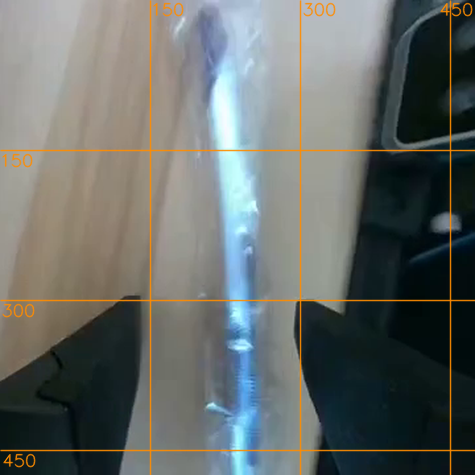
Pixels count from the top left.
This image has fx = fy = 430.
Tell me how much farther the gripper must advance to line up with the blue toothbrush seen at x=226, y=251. ~1.5 centimetres.
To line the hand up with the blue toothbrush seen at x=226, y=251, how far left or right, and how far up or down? Right 0.3 centimetres and up 1.2 centimetres.
